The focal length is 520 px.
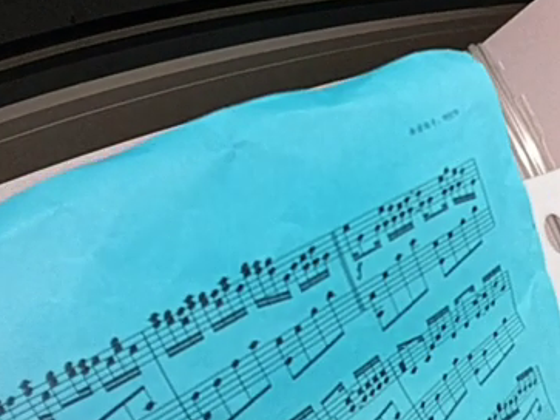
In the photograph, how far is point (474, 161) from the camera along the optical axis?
153 millimetres

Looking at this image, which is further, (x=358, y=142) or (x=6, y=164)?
(x=6, y=164)

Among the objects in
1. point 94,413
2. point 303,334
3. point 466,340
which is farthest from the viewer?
point 466,340

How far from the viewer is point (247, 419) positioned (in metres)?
0.112

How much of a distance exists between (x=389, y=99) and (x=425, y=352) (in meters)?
0.073

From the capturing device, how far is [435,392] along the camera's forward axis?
14.0cm

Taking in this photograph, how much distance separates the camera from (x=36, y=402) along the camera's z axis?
0.092 metres

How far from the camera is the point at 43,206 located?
99mm

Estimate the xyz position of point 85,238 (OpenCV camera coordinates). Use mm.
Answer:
(-40, 6, 101)

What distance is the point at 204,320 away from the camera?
11.1 centimetres

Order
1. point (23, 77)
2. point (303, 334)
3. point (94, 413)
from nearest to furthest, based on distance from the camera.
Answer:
point (94, 413), point (303, 334), point (23, 77)

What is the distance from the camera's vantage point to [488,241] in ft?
0.509

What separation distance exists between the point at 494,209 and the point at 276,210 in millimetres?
79

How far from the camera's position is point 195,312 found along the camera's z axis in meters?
0.110

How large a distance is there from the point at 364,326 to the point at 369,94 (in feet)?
0.203

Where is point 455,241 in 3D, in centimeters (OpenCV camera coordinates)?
(5.2, 1.0, 14.8)

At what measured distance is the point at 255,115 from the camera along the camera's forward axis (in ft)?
0.402

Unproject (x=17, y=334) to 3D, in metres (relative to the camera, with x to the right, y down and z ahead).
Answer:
(-0.052, 0.024, 0.092)

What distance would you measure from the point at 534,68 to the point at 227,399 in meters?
0.796

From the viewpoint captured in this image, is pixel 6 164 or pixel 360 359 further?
pixel 6 164

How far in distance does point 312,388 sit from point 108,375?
49 mm

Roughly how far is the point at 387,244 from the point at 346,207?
1.7 cm

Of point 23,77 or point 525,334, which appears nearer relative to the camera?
point 525,334
